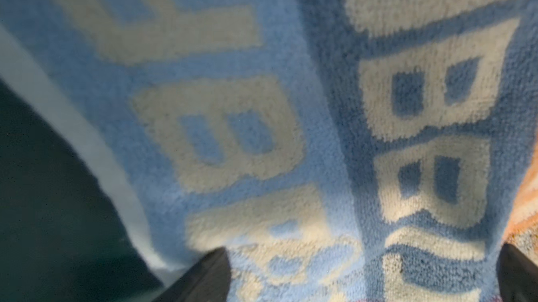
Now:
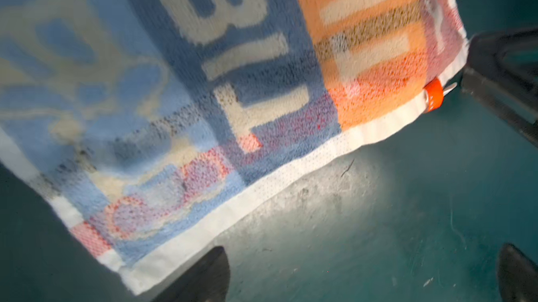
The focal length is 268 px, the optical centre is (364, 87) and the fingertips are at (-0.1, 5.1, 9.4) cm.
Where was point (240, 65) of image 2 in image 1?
[418, 246]
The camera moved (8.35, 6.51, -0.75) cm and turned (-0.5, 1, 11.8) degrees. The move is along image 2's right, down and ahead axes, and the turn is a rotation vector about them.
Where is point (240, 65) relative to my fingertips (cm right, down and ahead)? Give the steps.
Match in image 1: (418, 246)
Lens distortion: small
Without the rotation = (418, 246) rotated by (0.5, -1, -11.8) degrees = (444, 228)
Disparity in x = 444 - 240 = 204 px
Pixels from centre = 444 - 364 = 80 px
Depth = (focal length * move right - pixels from centre * move ahead) / disparity = (268 * 8.35 - 80 * (-0.75)) / 204 = (2237.8 - (-60)) / 204 = 2297.8 / 204 = 11.3 cm
Right of the camera = (x - centre x) * depth / focal length = (240 - 364) * 11.3 / 268 = -5.2 cm
Down from the camera = (y - centre y) * depth / focal length = (65 - 87) * 11.3 / 268 = -0.9 cm
From the fingertips = (right, down, depth) - fingertips = (-5.2, -0.9, 11.3) - (-0.1, 5.1, 9.4) = (-5.1, -6.0, 1.9) cm
Between the fingers? no
